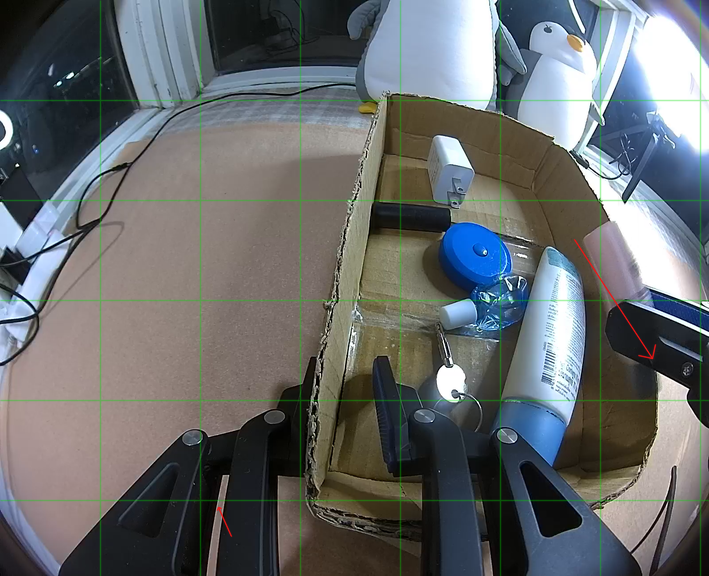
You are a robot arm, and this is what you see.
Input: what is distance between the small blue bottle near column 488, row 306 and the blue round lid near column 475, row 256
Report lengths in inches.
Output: Close to 1.3 inches.
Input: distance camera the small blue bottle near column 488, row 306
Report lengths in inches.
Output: Looks like 5.3 inches.
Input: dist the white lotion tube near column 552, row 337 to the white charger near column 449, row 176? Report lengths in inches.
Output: ~4.8 inches
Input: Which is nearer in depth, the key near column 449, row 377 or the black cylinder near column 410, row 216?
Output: Closer: the key
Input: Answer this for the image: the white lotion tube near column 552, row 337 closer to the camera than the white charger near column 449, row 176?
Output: Yes
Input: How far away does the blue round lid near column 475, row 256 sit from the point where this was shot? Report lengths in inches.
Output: About 5.9 inches from the camera.
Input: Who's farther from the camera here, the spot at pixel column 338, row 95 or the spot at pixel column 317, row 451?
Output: The spot at pixel column 338, row 95 is further away.
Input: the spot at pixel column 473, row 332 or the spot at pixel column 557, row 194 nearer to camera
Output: The spot at pixel column 473, row 332 is nearer the lens.
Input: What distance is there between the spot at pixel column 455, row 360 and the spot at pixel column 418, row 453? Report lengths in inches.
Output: Close to 3.0 inches.
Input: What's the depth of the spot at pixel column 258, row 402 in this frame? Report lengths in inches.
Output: The depth is 4.9 inches.
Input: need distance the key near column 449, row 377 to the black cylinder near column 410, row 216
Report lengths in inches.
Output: I get 3.9 inches.
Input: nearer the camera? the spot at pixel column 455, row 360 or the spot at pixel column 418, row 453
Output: That's the spot at pixel column 418, row 453.
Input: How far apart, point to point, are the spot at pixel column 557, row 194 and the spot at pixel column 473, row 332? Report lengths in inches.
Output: About 6.2 inches apart.
